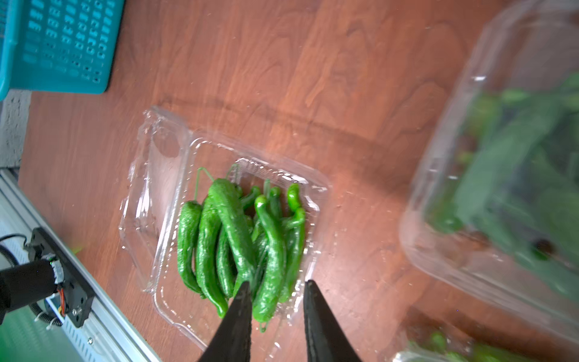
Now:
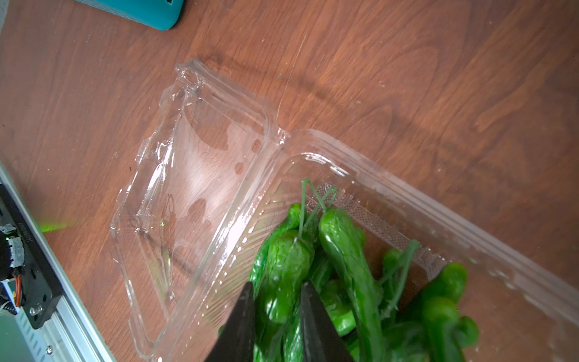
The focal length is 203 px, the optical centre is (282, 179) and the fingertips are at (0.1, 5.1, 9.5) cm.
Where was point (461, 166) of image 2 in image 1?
[304, 128]
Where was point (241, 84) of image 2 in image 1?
[184, 113]
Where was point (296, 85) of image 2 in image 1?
[214, 105]
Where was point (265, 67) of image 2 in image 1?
[196, 98]
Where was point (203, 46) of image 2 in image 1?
[159, 94]
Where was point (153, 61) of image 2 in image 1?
[131, 111]
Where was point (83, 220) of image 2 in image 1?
[101, 234]
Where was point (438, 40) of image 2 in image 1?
[278, 62]
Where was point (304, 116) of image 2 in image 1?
[222, 122]
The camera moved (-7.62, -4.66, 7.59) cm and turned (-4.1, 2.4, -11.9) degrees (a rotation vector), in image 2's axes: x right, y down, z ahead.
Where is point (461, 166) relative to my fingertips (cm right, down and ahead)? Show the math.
Match in image 1: (304, 128)
Lens distortion: small
With the camera's turn undone = (304, 128) rotated by (4.1, -2.4, 11.9) degrees = (308, 118)
Parallax in x = 308 - 461 = -153 px
Pixels from centre = 308 - 282 = 26 px
Depth = (focal length · move right - pixels from centre · move ahead) / parallax = (203 · (-7.62) - 26 · 7.59) / (-153) = (-1546.86 - 197.34) / (-153) = -1744.2 / (-153) = 11.4 cm
Right of the camera = (x - centre x) · depth / focal length = (461 - 282) · 11.4 / 203 = 10.1 cm
Down from the camera = (y - centre y) · depth / focal length = (166 - 179) · 11.4 / 203 = -0.7 cm
From the fingertips = (right, down, depth) - fingertips = (10.1, -0.7, 11.4) - (0.1, 5.1, 9.5) = (10.0, -5.8, 1.9) cm
Would closing now pinch that exact spot? no
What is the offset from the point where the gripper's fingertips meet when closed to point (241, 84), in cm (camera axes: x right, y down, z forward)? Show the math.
Match in image 1: (184, 113)
Lens distortion: small
With the camera's turn undone = (184, 113) rotated by (4.1, -2.4, 11.9) degrees = (188, 74)
Parallax in x = 188 - 241 = -53 px
Pixels from centre = 188 - 282 = -94 px
Depth = (focal length · move right - pixels from centre · move ahead) / parallax = (203 · (-7.62) - (-94) · 7.59) / (-53) = (-1546.86 - (-713.46)) / (-53) = -833.4 / (-53) = 15.7 cm
Right of the camera ≈ -3.2 cm
Down from the camera ≈ -6.8 cm
From the fingertips = (right, down, depth) - fingertips = (-3.2, -6.8, 15.7) - (0.1, 5.1, 9.5) = (-3.3, -11.9, 6.2) cm
Would closing now pinch that exact spot? no
